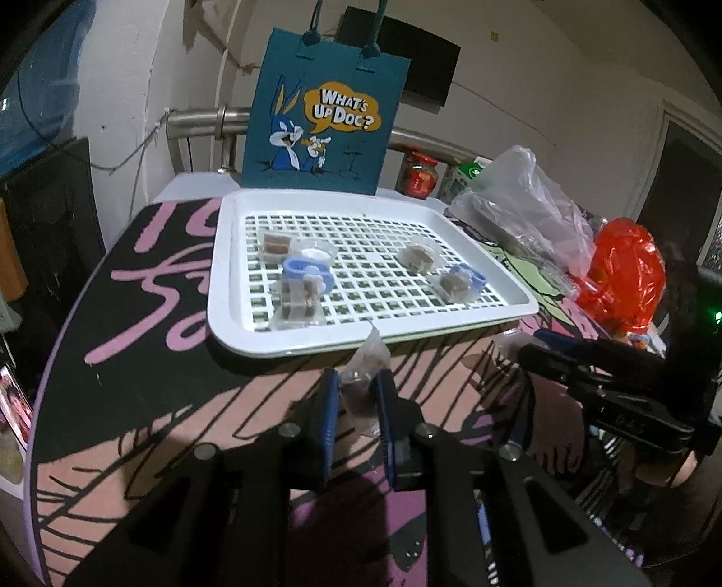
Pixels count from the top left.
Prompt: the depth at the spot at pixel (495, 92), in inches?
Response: 54.5 in.

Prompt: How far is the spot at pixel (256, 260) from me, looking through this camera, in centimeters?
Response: 24.0 cm.

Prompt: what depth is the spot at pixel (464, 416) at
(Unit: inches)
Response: 6.9 in.

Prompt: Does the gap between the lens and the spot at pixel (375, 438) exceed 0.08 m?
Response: Yep.

